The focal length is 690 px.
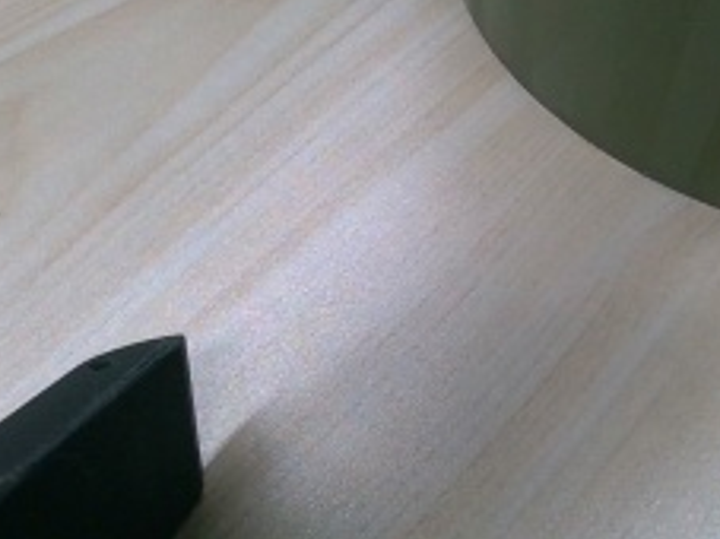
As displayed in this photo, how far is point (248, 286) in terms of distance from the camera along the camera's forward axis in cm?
11.6

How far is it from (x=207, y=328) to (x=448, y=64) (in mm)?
68

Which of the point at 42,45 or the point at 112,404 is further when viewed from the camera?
the point at 42,45

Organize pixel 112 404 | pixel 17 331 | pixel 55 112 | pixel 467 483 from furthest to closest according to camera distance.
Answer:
1. pixel 55 112
2. pixel 17 331
3. pixel 467 483
4. pixel 112 404

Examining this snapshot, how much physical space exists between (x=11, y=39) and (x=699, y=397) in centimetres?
14.7

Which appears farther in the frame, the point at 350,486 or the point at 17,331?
the point at 17,331

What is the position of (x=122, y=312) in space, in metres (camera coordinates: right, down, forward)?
(-0.037, 0.007, 0.116)

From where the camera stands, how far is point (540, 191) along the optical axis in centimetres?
11.7

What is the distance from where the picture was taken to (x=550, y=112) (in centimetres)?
12.6

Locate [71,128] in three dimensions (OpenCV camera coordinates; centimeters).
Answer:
(-5.2, -2.6, 13.8)

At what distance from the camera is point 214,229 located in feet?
0.401

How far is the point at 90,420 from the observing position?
0.229 ft

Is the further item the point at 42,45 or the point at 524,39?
the point at 42,45

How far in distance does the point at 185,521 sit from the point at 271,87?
0.264ft

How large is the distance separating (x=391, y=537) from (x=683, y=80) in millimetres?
77

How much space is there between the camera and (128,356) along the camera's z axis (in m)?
0.083

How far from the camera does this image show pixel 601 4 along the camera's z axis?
3.88 inches

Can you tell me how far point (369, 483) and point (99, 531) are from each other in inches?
1.49

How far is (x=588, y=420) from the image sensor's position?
96mm

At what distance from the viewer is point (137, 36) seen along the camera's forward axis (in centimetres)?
14.9

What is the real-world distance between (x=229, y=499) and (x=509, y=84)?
0.289ft

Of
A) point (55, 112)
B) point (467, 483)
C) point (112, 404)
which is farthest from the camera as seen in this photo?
point (55, 112)

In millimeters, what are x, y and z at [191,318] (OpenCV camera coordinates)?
(-26, 8, 114)
